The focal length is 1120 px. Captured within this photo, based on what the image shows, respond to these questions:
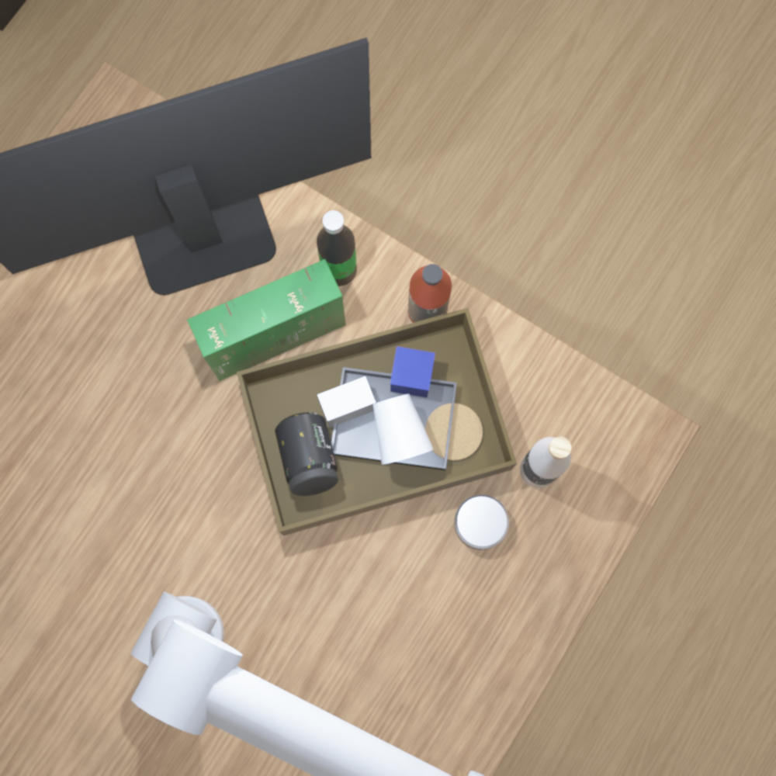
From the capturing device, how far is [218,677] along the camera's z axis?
1.26 metres

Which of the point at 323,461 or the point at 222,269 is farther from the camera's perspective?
the point at 222,269

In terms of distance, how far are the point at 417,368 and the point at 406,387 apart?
34 mm

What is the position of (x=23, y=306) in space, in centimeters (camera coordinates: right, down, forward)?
(-60.3, -13.4, 186.2)

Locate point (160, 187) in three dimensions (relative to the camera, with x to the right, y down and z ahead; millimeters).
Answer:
(-326, -287, 1609)

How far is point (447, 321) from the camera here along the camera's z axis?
1810mm

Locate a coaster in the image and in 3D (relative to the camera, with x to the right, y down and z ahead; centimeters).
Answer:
(459,432), at (11.6, 7.2, 181.1)

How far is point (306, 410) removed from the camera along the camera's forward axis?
182.5cm

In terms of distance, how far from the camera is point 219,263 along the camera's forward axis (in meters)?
1.87

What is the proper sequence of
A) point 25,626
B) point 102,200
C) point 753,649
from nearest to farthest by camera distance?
point 102,200, point 25,626, point 753,649

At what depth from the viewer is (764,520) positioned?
2.69 metres

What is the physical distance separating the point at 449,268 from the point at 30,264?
1282 mm

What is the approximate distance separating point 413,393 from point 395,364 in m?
0.07

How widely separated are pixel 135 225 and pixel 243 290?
212 millimetres

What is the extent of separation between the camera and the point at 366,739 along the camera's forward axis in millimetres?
1288

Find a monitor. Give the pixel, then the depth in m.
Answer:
[188,171], 1.614 m

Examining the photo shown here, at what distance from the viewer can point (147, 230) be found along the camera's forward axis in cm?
178.8

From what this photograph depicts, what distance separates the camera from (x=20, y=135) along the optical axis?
9.476 feet
